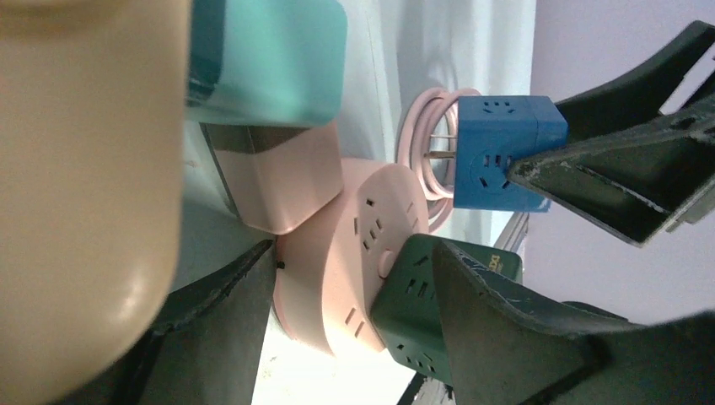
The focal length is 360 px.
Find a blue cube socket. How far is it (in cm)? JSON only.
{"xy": [513, 126], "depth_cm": 19.9}
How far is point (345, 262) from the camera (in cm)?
15.0
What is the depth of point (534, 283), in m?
0.73
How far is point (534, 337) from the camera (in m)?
0.06
